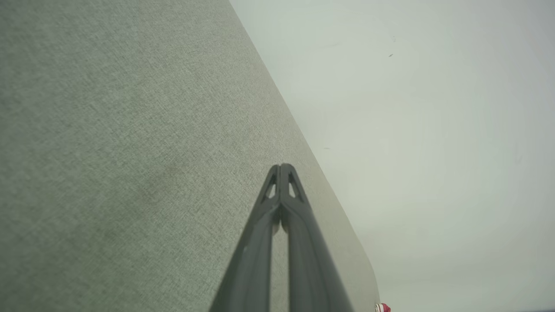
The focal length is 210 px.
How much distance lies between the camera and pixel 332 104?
1.948ft

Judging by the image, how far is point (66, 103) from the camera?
4.72 inches

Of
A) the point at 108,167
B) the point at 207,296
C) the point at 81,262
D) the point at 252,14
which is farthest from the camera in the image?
the point at 252,14

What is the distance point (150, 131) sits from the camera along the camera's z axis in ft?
0.523

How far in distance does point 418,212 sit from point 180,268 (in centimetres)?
83.3

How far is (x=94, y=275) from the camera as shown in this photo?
11.0cm

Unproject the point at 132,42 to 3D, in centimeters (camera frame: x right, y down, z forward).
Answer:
(-12.3, -10.2, 17.0)

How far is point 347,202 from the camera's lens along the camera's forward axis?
76.4 centimetres

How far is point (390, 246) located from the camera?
0.848 meters

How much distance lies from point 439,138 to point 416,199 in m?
0.229

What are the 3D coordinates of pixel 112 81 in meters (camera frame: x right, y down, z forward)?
(-0.120, -0.060, 0.147)

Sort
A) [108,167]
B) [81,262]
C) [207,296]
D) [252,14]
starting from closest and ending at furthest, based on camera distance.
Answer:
[81,262], [108,167], [207,296], [252,14]

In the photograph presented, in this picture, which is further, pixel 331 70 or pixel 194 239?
pixel 331 70

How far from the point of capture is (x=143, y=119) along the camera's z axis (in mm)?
158

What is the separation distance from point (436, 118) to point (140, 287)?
2.369 ft

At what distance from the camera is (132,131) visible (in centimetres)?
14.8

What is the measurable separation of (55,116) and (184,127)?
8.5cm

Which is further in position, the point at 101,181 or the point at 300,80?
the point at 300,80

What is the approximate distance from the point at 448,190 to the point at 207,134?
0.802 meters

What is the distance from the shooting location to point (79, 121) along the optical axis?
123 mm

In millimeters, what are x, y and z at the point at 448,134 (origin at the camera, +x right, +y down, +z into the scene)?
(491, -85, 590)

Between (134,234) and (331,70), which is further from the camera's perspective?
(331,70)

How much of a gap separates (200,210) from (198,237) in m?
0.022
